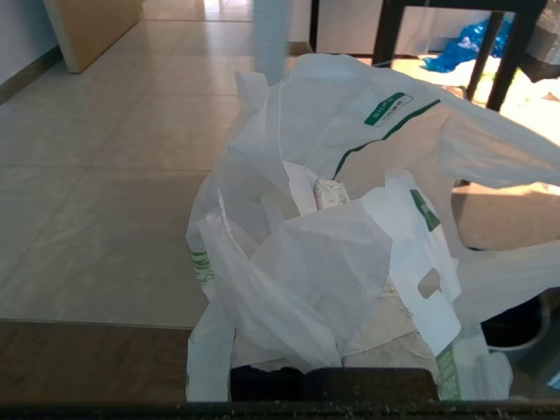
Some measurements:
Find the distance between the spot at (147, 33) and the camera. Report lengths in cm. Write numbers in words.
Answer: Two hundred forty-nine centimetres.
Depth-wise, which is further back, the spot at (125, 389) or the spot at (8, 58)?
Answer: The spot at (8, 58).
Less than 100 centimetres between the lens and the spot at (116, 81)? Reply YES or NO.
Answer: NO.
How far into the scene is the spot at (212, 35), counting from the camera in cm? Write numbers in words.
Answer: Two hundred fifty centimetres.
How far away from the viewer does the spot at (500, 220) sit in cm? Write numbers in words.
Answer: One hundred sixteen centimetres.
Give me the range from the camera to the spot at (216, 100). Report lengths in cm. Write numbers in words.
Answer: One hundred seventy-five centimetres.
